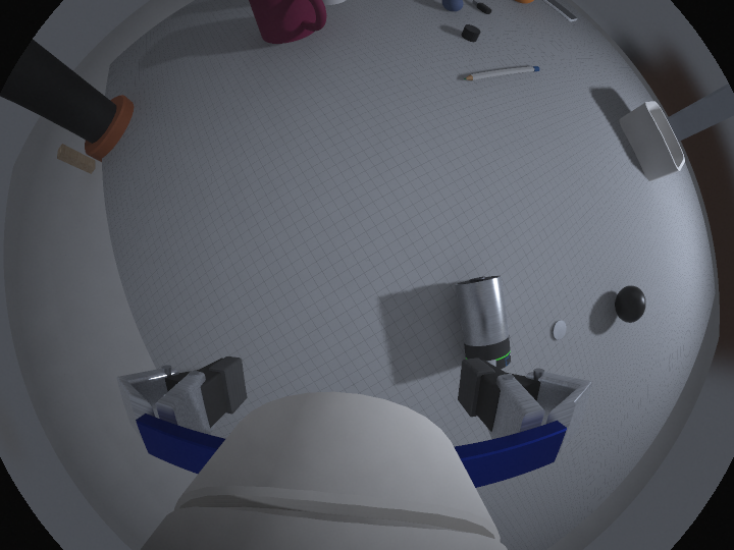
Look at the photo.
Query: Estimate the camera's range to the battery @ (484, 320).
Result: Approx. 14.7 centimeters
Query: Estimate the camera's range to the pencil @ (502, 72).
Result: Approx. 18.4 centimeters
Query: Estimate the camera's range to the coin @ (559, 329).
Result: Approx. 17.9 centimeters
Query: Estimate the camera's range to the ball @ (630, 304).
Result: Approx. 15.6 centimeters
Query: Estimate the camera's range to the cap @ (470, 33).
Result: Approx. 17.9 centimeters
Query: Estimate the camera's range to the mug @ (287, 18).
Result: Approx. 15.1 centimeters
